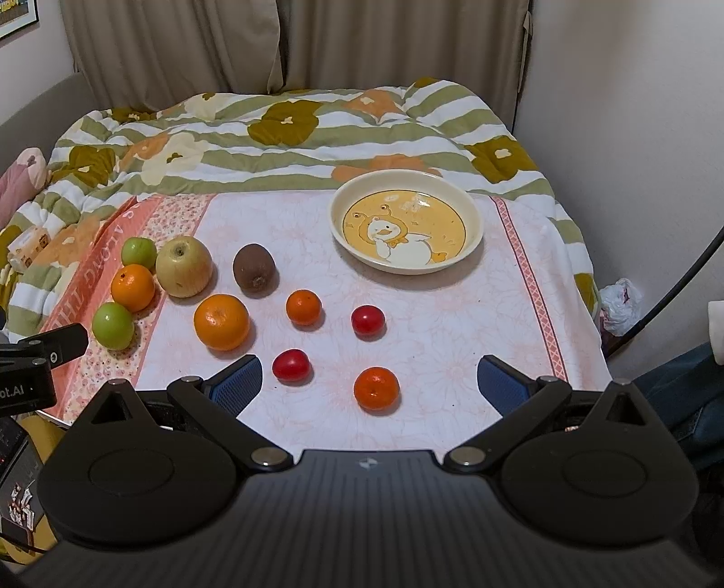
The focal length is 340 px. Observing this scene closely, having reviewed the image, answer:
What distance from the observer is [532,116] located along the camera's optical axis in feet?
3.834

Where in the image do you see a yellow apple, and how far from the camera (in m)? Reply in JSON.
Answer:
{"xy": [183, 267], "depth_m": 0.338}

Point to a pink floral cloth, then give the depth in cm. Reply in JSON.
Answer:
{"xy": [435, 326], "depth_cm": 35.1}

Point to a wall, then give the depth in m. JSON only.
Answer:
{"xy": [634, 136], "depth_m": 0.623}

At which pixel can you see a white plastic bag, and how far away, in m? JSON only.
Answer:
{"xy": [622, 305], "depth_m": 0.675}

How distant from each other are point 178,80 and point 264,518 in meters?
1.718

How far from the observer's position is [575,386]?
29.4 centimetres

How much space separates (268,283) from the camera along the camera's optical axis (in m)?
0.384

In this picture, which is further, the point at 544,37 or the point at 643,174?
the point at 544,37

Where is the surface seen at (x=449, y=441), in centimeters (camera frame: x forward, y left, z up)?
(27.2, -7.4, -14.4)

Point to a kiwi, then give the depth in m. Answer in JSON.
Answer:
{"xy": [254, 266], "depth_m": 0.358}

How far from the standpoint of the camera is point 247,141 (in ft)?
3.186

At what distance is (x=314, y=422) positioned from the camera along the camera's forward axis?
0.284 meters

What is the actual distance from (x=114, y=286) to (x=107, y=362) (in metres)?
0.093

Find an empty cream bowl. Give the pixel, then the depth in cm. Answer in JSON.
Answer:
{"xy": [471, 217], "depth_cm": 43.4}

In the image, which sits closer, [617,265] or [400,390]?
[400,390]

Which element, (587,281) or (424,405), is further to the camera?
(587,281)

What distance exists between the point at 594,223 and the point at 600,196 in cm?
9.3

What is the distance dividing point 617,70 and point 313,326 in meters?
1.026

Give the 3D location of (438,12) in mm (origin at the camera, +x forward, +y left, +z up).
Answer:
(1026, -292, 1087)

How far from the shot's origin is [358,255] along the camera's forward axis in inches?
14.49

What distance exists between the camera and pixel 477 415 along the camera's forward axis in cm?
28.7

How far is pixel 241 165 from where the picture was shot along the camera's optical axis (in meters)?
0.888
